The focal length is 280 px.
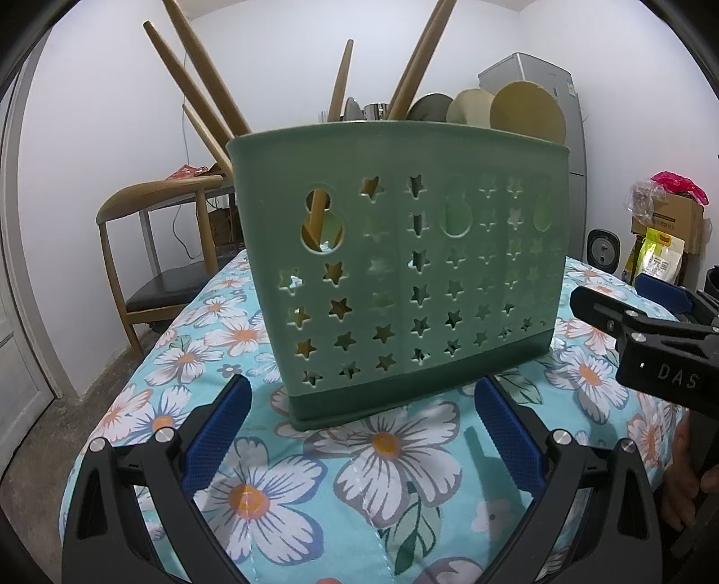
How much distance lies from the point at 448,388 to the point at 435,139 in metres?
0.12

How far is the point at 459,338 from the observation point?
5.37 inches

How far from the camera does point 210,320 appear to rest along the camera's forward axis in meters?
0.24

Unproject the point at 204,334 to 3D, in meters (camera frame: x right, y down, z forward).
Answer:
(-0.139, 0.029, 0.218)

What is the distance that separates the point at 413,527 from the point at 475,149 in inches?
6.09

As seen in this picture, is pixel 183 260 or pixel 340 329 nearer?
pixel 340 329

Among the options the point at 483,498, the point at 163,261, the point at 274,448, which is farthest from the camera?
the point at 163,261

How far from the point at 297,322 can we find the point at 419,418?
0.07 m

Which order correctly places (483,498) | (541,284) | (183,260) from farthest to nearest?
(183,260), (541,284), (483,498)

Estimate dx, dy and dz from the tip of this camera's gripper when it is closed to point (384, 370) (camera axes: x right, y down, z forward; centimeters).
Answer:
(1.2, -0.1, 0.2)

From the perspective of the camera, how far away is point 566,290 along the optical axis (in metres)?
0.24

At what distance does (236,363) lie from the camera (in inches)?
7.20

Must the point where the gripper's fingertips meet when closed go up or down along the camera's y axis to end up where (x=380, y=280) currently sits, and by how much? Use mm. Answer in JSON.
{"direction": "up", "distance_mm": 44}

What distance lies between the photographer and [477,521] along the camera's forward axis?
71mm

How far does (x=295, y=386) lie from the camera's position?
0.13 metres

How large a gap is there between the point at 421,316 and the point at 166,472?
117 millimetres

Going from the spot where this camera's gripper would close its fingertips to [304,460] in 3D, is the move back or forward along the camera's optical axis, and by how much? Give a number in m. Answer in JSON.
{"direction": "back", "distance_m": 0.022}

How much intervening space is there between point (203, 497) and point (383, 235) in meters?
0.14

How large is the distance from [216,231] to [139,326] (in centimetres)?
81.7

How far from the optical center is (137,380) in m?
0.16

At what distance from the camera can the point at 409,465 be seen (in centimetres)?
10.1

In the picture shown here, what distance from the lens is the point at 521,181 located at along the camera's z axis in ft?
0.36

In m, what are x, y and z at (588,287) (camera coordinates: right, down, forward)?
(0.268, -0.018, 0.242)

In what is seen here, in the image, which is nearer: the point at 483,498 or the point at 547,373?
the point at 483,498

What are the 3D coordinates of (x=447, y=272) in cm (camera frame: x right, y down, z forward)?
(4.0, -1.4, 12.1)

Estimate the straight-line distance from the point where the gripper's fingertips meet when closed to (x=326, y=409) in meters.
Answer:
0.03

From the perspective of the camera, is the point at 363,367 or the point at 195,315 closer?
the point at 363,367
